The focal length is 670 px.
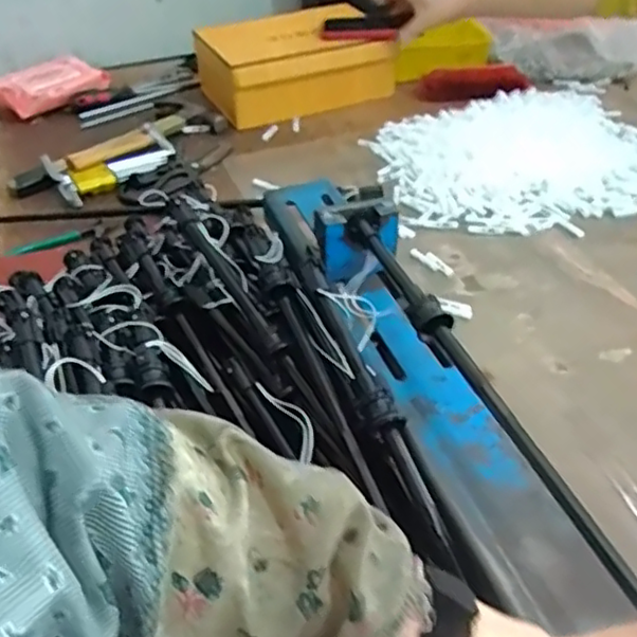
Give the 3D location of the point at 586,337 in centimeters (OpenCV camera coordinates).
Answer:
(26.9, 1.9, 67.7)

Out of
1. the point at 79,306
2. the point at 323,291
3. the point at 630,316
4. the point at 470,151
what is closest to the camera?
the point at 323,291

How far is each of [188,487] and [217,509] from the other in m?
0.013

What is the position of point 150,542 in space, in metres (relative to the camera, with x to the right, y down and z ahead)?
(-0.058, 0.077, 0.227)

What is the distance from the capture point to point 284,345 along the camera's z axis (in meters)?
0.532

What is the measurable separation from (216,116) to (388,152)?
27.8 centimetres

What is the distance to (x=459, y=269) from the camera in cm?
76.8

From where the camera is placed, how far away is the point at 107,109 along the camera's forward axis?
111.1 cm

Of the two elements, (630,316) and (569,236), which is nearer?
(630,316)

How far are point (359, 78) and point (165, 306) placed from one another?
676mm

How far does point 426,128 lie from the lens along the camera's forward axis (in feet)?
3.353

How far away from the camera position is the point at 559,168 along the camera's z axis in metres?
0.878

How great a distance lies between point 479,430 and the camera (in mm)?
479

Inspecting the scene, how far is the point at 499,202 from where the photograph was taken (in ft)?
2.780

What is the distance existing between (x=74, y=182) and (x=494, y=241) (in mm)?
554

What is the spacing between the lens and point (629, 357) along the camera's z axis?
0.655m

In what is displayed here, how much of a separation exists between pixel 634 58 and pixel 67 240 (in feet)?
3.112

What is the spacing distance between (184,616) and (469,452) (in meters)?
0.273

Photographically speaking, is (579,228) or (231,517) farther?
(579,228)

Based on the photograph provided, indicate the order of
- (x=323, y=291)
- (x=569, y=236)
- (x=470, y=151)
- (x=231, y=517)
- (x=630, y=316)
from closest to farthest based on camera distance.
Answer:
(x=231, y=517) < (x=323, y=291) < (x=630, y=316) < (x=569, y=236) < (x=470, y=151)

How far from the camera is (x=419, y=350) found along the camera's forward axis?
1.755ft

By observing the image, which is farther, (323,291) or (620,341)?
(620,341)

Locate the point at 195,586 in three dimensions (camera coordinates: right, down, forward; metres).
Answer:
(-0.044, 0.095, 0.232)
